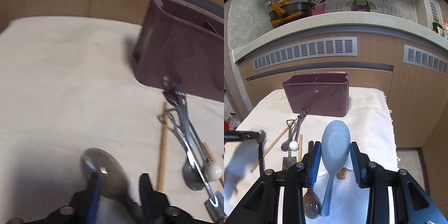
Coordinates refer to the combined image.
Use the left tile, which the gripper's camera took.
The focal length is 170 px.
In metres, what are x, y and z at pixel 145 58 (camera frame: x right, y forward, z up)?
(0.040, 0.205, 0.066)

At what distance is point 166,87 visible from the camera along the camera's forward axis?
0.230 m

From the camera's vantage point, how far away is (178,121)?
0.205 meters

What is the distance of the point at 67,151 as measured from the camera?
0.158 meters

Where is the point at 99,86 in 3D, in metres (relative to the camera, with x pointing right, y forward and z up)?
(-0.015, 0.213, 0.031)

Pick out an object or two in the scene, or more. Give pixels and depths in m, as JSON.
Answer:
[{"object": "metal spoon", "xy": [107, 175], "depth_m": 0.135}]

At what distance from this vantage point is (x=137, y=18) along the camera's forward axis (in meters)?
0.346

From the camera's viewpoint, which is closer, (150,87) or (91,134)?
(91,134)

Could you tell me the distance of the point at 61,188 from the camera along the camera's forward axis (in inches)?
5.38

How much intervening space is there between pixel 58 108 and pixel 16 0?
303mm

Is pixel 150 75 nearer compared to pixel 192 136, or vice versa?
pixel 192 136

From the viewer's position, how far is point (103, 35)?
0.950 ft

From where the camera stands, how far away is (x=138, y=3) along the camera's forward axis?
1.036ft

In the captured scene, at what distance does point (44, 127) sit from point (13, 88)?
0.242 feet

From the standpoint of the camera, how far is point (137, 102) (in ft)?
0.688

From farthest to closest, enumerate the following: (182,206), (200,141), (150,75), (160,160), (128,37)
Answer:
(128,37)
(150,75)
(200,141)
(160,160)
(182,206)

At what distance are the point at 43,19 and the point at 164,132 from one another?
0.319 meters

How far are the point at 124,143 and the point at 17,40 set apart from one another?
9.72 inches
